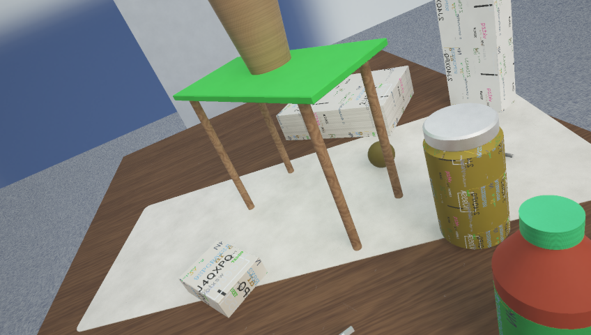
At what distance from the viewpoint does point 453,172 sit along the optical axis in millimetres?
320

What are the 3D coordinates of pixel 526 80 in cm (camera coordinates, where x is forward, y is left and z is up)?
(241.6, -154.0, 57.8)

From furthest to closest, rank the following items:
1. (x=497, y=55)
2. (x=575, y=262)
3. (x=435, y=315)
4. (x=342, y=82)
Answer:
1. (x=342, y=82)
2. (x=497, y=55)
3. (x=435, y=315)
4. (x=575, y=262)

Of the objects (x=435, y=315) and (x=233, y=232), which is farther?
(x=233, y=232)

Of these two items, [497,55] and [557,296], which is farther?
[497,55]

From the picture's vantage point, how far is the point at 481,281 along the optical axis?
0.34 meters

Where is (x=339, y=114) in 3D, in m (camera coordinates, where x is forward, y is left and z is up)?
(0.632, -0.077, 0.092)

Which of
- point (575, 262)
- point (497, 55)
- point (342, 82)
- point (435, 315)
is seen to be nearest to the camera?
point (575, 262)

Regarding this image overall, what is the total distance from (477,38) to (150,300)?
1.896 feet

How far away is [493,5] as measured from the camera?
0.47 meters

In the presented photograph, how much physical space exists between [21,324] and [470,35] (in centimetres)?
275.2

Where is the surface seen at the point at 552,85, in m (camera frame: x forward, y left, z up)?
(2.262, -1.603, 0.511)

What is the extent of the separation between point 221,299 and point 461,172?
0.915 feet

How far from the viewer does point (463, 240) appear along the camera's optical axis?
36.3 centimetres

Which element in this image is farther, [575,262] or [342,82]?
[342,82]

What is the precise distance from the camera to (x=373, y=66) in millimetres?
910

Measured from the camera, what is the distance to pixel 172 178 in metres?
0.79

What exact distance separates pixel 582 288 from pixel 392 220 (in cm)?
25.4

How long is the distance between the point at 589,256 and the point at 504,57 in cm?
40.2

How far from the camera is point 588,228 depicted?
1.134 feet

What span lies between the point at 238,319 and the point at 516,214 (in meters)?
0.32

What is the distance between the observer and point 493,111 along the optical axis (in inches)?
12.39

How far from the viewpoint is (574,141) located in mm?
446
